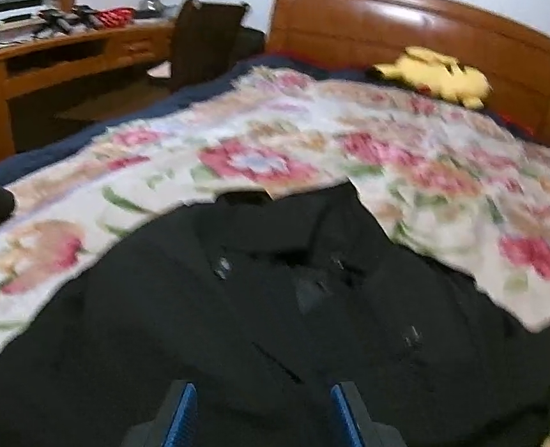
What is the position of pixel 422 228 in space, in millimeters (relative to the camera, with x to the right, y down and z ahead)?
(216, 2, 583)

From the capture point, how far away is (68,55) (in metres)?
1.36

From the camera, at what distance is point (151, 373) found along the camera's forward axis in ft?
0.84

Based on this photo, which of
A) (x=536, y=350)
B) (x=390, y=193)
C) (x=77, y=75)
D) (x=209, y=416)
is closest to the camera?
(x=209, y=416)

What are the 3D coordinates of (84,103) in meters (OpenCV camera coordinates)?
(-0.736, -0.502, 1.468)

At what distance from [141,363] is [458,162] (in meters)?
0.89

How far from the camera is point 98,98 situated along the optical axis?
1528mm

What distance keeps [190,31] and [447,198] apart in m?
1.04

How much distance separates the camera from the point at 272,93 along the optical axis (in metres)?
1.34

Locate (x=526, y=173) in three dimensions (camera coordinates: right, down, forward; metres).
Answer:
(0.667, -0.163, 0.954)

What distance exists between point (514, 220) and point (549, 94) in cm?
123.4

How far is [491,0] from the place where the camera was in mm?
1465

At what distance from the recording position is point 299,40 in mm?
1781

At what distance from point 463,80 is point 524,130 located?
34.2 centimetres

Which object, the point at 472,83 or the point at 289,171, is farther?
the point at 472,83

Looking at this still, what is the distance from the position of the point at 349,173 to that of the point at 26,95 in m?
1.19

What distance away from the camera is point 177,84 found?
1.37 metres

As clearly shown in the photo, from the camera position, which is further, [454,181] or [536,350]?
[454,181]

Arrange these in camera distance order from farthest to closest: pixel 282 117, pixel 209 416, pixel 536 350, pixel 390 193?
pixel 282 117, pixel 390 193, pixel 536 350, pixel 209 416

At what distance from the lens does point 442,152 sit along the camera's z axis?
98.4 cm

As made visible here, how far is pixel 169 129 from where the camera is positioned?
0.87 metres

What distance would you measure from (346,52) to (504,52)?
0.70 m

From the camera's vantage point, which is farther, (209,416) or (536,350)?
(536,350)
